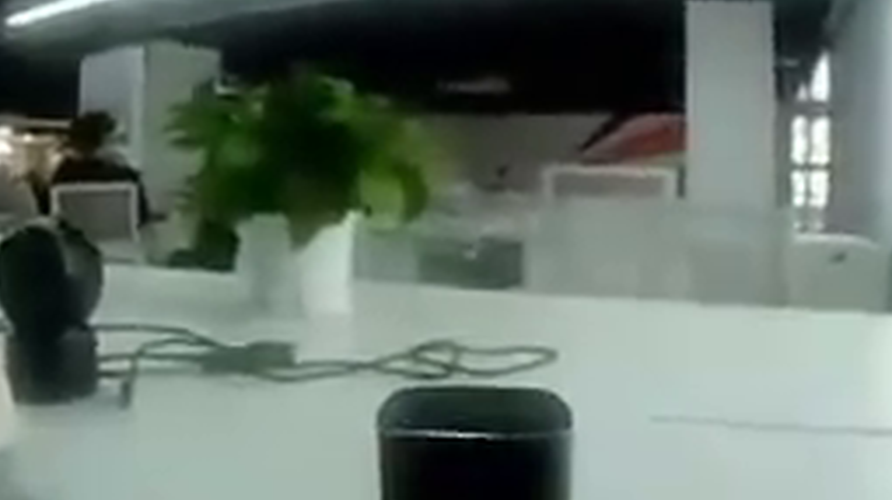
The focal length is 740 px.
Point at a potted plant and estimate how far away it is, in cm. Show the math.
Location: (309, 155)
Edge pixels: (190, 209), (433, 177)
Size in pixels = √((433 - 190)² + (209 - 177)²) = 245 px
Actual size ≈ 30.3 cm
Distance = focal length · actual size / size in pixels = 740 · 30.3 / 245 = 91.5 cm
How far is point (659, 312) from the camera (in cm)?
98.9
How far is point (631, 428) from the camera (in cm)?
49.8
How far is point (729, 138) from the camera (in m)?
4.763
